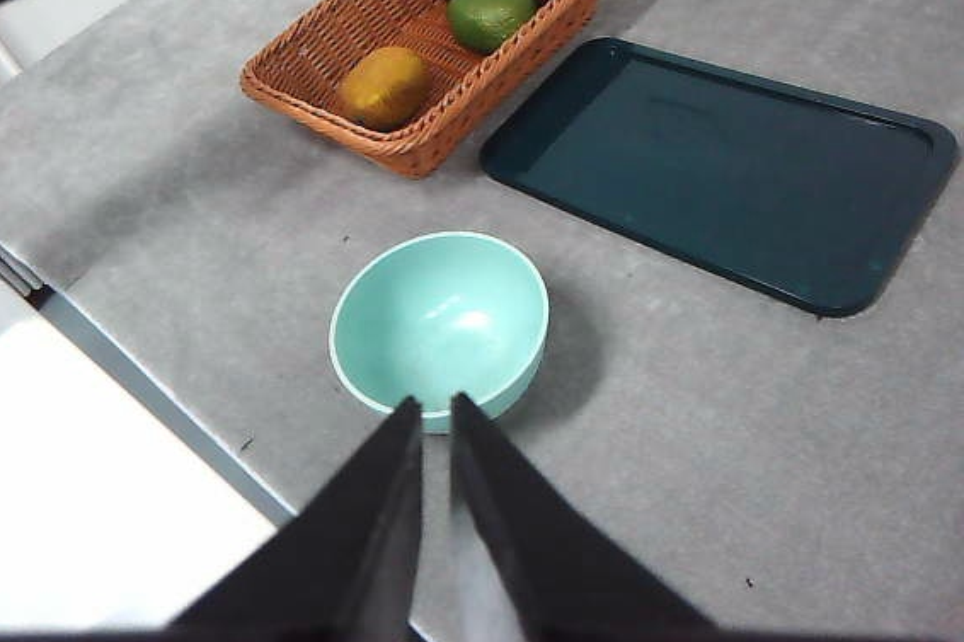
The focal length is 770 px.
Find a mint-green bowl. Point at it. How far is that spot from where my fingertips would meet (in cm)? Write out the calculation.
Where the fingertips would meet: pixel (438, 420), depth ≈ 12.3 cm
Mint-green bowl: pixel (440, 324), depth ≈ 45.1 cm
Ahead = object depth - fingertip depth = 45.1 - 12.3 = 32.8 cm
Right of the fingertips ≈ 0.3 cm
Down from the fingertips ≈ 2.2 cm
Total distance = √(ahead² + right² + down²) = √(32.8² + 0.3² + 2.2²) = 32.9 cm
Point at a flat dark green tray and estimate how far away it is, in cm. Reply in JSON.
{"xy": [717, 171], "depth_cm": 49.5}
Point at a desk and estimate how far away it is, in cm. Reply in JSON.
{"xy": [181, 220], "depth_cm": 59.3}
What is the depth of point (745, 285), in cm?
44.0
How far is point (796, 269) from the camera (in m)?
0.434
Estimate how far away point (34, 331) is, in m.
0.552
